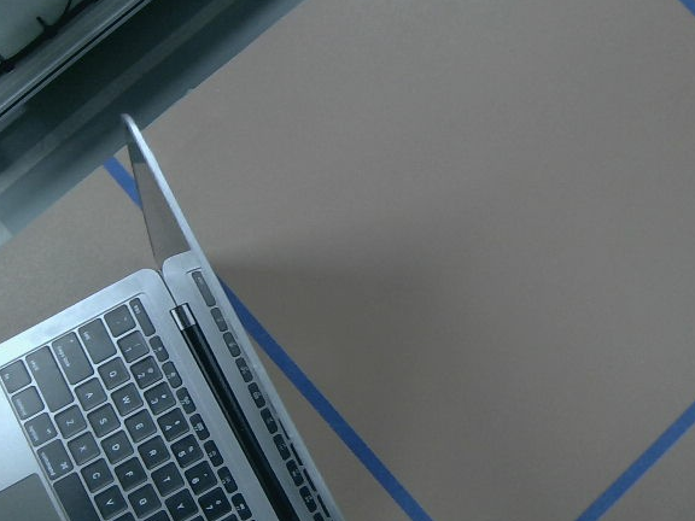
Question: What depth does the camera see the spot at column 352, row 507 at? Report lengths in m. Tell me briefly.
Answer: The depth is 0.373 m.

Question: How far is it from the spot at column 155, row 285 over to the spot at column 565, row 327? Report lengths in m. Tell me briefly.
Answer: Just about 0.284 m.

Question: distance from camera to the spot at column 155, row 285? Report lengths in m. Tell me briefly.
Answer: Its depth is about 0.379 m.

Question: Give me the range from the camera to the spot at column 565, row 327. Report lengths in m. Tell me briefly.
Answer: The spot at column 565, row 327 sits about 0.389 m away.

